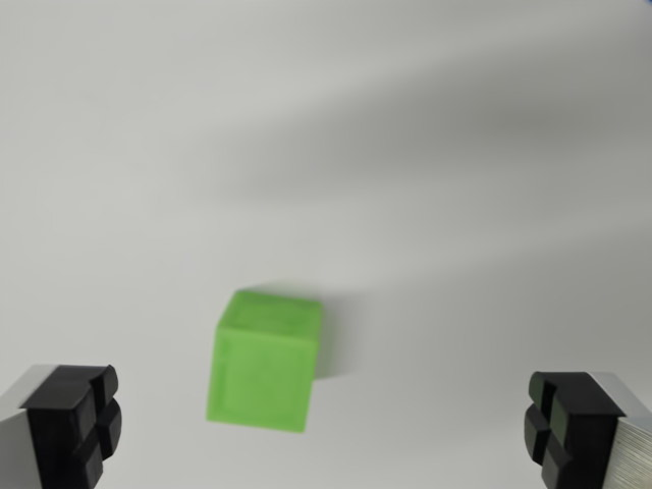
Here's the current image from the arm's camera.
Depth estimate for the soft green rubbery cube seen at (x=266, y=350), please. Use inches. 9.6
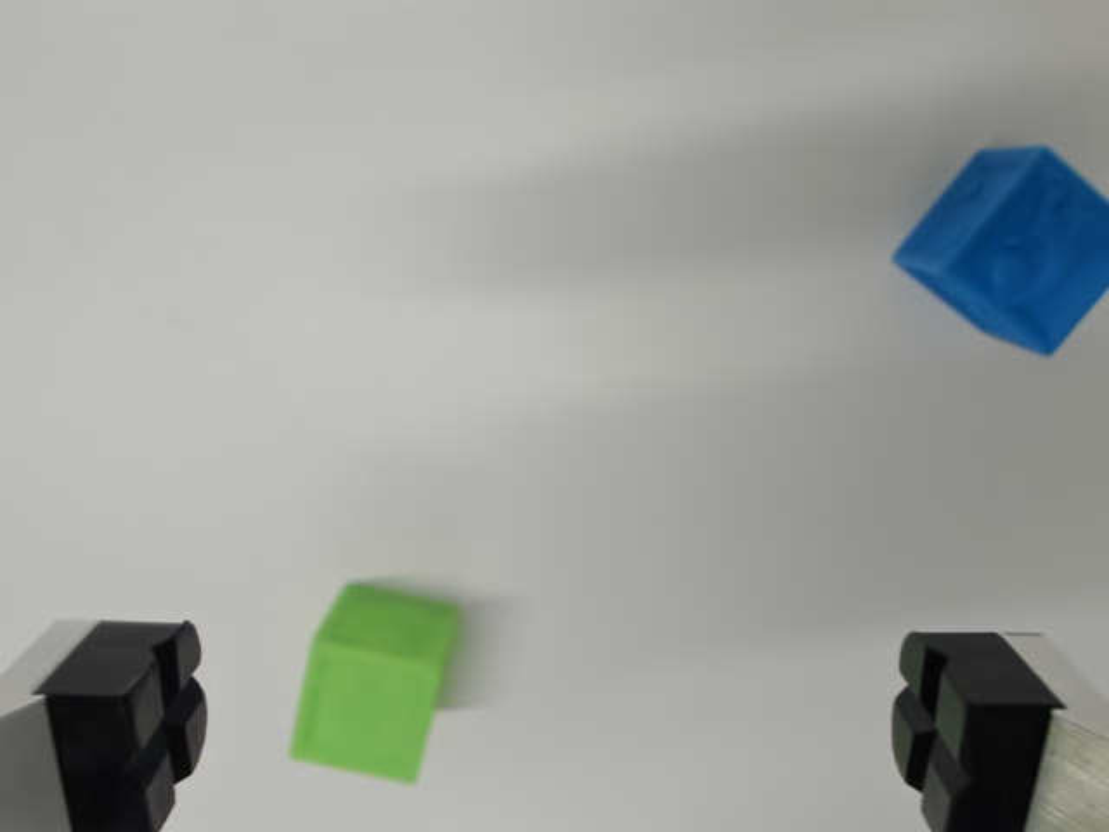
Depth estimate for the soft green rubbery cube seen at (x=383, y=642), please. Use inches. 13.5
